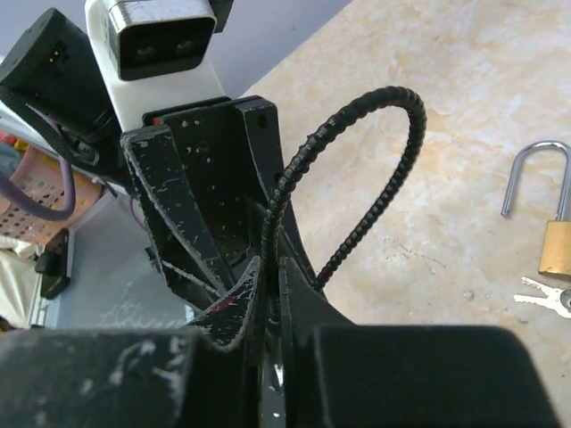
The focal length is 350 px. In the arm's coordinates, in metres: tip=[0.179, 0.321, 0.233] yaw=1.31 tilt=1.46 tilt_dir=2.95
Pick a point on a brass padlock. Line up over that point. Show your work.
Brass padlock: pixel (556, 254)
Going straight down, the gripper lands at: (412, 353)
Offset right in the image ≈ 0.126 m
Offset up in the image ≈ 0.054 m
Image right, in the arm's axes = (cos(yaw), sin(yaw)) = (cos(1.31), sin(1.31)) = (0.258, 0.966)
Image up, in the arm's axes = (-sin(yaw), cos(yaw)) = (-0.966, 0.258)
Move = offset right × image right + offset up × image up = 0.126 × (0.258, 0.966) + 0.054 × (-0.966, 0.258) = (-0.020, 0.136) m
New position = tip + move = (0.179, 0.321) + (-0.020, 0.136) = (0.159, 0.457) m
Distance to move = √((-0.020)² + 0.136²) = 0.137 m
Already lined up (within 0.02 m)? 0.137 ≥ 0.02, so no
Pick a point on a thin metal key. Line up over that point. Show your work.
Thin metal key: pixel (558, 300)
Going straight down, the gripper lands at: (412, 353)
Offset right in the image ≈ 0.117 m
Offset up in the image ≈ 0.024 m
Image right, in the arm's axes = (cos(yaw), sin(yaw)) = (cos(1.31), sin(1.31)) = (0.258, 0.966)
Image up, in the arm's axes = (-sin(yaw), cos(yaw)) = (-0.966, 0.258)
Move = offset right × image right + offset up × image up = 0.117 × (0.258, 0.966) + 0.024 × (-0.966, 0.258) = (0.007, 0.119) m
New position = tip + move = (0.179, 0.321) + (0.007, 0.119) = (0.186, 0.440) m
Distance to move = √(0.007² + 0.119²) = 0.119 m
Already lined up (within 0.02 m)? 0.119 ≥ 0.02, so no
